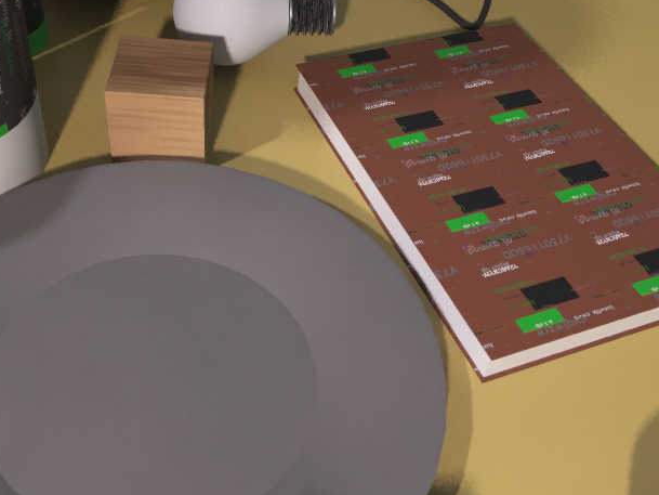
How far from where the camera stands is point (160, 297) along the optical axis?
371mm

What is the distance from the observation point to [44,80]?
468 mm

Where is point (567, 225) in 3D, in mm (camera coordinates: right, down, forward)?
(109, -10, 407)

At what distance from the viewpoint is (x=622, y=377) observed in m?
0.373

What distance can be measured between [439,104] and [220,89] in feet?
0.392

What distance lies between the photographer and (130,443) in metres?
0.323

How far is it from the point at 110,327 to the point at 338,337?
0.094 m

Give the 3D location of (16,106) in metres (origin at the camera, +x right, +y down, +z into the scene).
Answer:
(-0.138, -0.062, 0.377)

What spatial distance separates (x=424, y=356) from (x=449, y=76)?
18.7 cm

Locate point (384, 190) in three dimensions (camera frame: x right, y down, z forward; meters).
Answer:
(0.026, -0.027, 0.411)

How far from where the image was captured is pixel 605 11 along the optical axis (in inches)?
22.38

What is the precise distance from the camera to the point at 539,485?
335 millimetres

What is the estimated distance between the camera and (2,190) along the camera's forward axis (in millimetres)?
394

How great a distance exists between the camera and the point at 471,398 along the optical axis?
1.175 ft

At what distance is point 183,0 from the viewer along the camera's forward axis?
0.456 m
